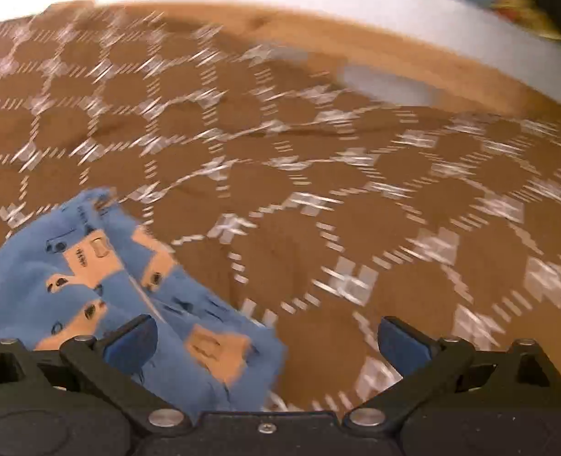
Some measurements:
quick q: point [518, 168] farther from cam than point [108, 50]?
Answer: Nope
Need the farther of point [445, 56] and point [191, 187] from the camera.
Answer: Point [445, 56]
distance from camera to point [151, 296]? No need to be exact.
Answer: 22 cm
